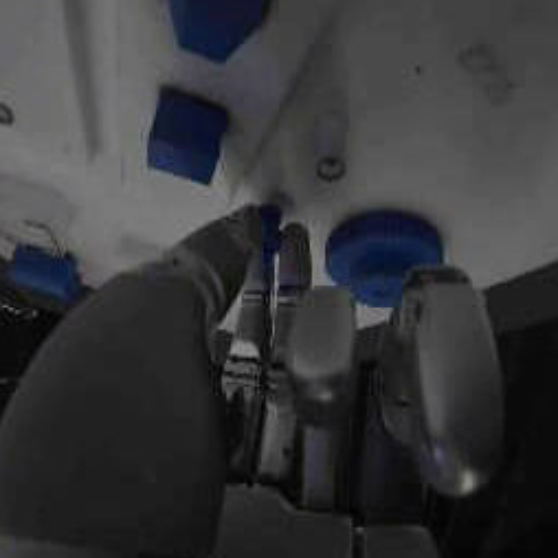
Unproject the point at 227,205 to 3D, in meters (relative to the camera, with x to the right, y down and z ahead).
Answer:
(-0.024, -0.029, 0.143)

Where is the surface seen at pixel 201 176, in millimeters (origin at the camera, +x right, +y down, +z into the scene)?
(-24, -26, 90)

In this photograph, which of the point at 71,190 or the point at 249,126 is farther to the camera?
the point at 71,190

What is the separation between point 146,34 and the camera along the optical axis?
0.220ft

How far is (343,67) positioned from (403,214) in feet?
0.221

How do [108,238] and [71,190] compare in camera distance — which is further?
[108,238]

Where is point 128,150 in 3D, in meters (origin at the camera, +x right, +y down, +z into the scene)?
(-0.058, -0.043, 0.106)

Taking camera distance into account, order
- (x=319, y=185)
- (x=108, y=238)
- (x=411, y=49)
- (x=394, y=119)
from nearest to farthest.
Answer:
(x=411, y=49) → (x=394, y=119) → (x=319, y=185) → (x=108, y=238)

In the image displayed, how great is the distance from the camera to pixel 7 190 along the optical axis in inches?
5.11

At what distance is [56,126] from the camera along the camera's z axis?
0.092 m

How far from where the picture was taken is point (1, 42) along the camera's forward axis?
57mm

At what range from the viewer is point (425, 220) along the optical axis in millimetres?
135

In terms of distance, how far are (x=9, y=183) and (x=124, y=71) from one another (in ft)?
0.424

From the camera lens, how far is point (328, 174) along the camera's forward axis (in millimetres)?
98

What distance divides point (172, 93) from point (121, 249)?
143 millimetres

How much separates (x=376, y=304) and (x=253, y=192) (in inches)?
3.41

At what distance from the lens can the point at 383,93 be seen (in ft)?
0.291

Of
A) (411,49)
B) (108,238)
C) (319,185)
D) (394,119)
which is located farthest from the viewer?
(108,238)

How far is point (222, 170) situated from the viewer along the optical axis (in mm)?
114

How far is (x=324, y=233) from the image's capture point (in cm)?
15.9

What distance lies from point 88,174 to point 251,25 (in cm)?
12.0

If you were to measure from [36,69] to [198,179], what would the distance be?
0.067 metres

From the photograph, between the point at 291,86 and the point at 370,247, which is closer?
the point at 291,86
